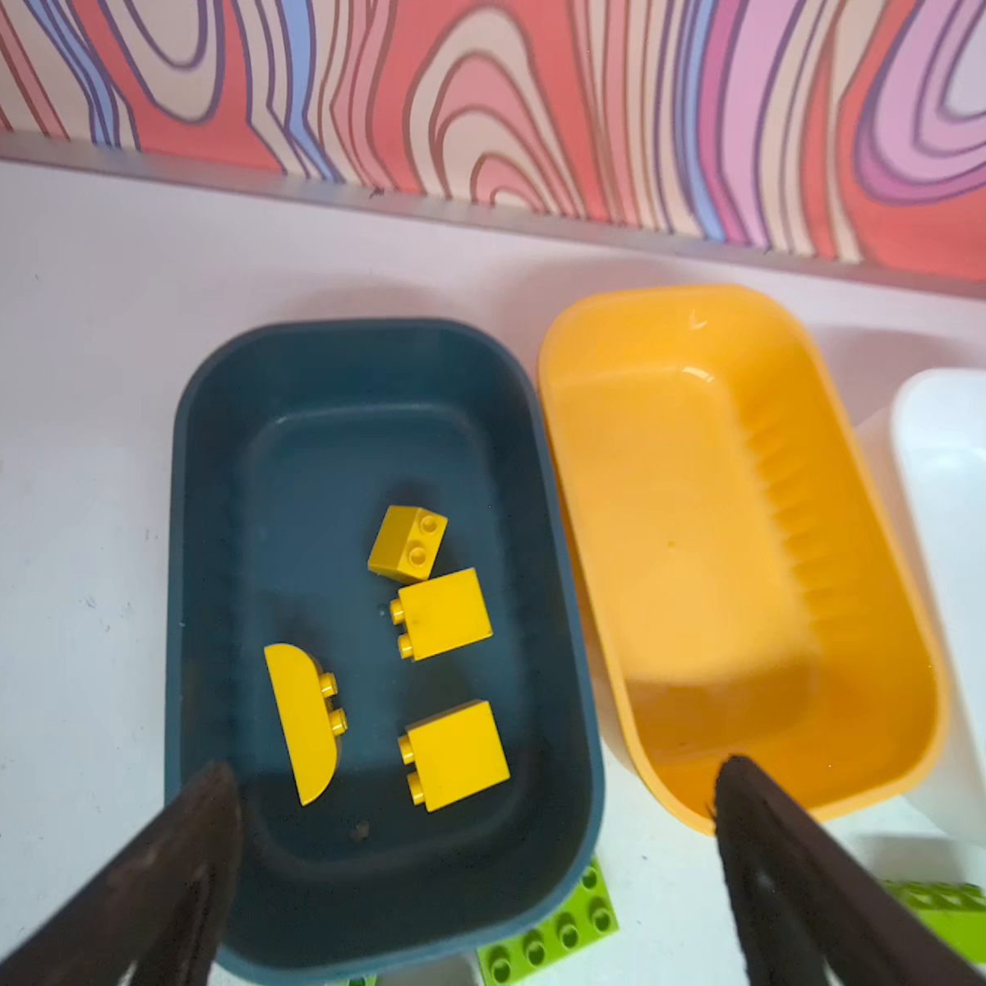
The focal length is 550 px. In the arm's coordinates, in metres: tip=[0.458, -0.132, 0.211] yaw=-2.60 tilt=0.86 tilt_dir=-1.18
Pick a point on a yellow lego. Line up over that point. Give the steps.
Yellow lego: at (451, 744)
Where the gripper would land: (401, 753)
Offset right in the image ~ 0.021 m
Offset up in the image ~ 0.002 m
Image right, in the arm's axes = (cos(yaw), sin(yaw)) = (cos(-2.60), sin(-2.60)) = (-0.857, -0.516)
Image up, in the arm's axes = (-sin(yaw), cos(yaw)) = (0.516, -0.857)
Move = offset right * image right + offset up * image up = 0.021 * (-0.857, -0.516) + 0.002 * (0.516, -0.857) = (-0.017, -0.013) m
Target = tip + move = (0.458, -0.132) + (-0.017, -0.013) = (0.441, -0.145) m
Length of the move = sqrt((-0.017)**2 + (-0.013)**2) = 0.021 m
Lined up before moving (within 0.02 m)? 0.021 >= 0.02, so no
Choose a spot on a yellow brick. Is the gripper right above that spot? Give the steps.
Yellow brick: at (440, 607)
Where the gripper would land: (401, 753)
Offset right in the image ~ 0.016 m
Offset up in the image ~ 0.058 m
Image right, in the arm's axes = (cos(yaw), sin(yaw)) = (cos(-2.60), sin(-2.60)) = (-0.857, -0.516)
Image up, in the arm's axes = (-sin(yaw), cos(yaw)) = (0.516, -0.857)
Move = offset right * image right + offset up * image up = 0.016 * (-0.857, -0.516) + 0.058 * (0.516, -0.857) = (0.016, -0.058) m
Target = tip + move = (0.458, -0.132) + (0.016, -0.058) = (0.474, -0.190) m
Length of the move = sqrt(0.016**2 + (-0.058)**2) = 0.060 m
Lined up (within 0.02 m)? 0.060 >= 0.02, so no
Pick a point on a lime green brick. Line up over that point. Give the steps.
Lime green brick: at (582, 922)
Where the gripper would land: (401, 753)
Offset right in the image ~ 0.084 m
Offset up in the image ~ -0.067 m
Image right, in the arm's axes = (cos(yaw), sin(yaw)) = (cos(-2.60), sin(-2.60)) = (-0.857, -0.516)
Image up, in the arm's axes = (-sin(yaw), cos(yaw)) = (0.516, -0.857)
Move = offset right * image right + offset up * image up = 0.084 * (-0.857, -0.516) + (-0.067) * (0.516, -0.857) = (-0.107, 0.014) m
Target = tip + move = (0.458, -0.132) + (-0.107, 0.014) = (0.351, -0.118) m
Length of the move = sqrt((-0.107)**2 + 0.014**2) = 0.108 m
Lined up before moving (within 0.02 m)? 0.108 >= 0.02, so no
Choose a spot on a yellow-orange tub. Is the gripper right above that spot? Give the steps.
Yellow-orange tub: at (763, 628)
Where the gripper would land: (401, 753)
Offset right in the image ~ 0.205 m
Offset up in the image ~ 0.056 m
Image right, in the arm's axes = (cos(yaw), sin(yaw)) = (cos(-2.60), sin(-2.60)) = (-0.857, -0.516)
Image up, in the arm's axes = (-sin(yaw), cos(yaw)) = (0.516, -0.857)
Move = offset right * image right + offset up * image up = 0.205 * (-0.857, -0.516) + 0.056 * (0.516, -0.857) = (-0.147, -0.154) m
Target = tip + move = (0.458, -0.132) + (-0.147, -0.154) = (0.311, -0.286) m
Length of the move = sqrt((-0.147)**2 + (-0.154)**2) = 0.213 m
Lined up (within 0.02 m)? 0.213 >= 0.02, so no
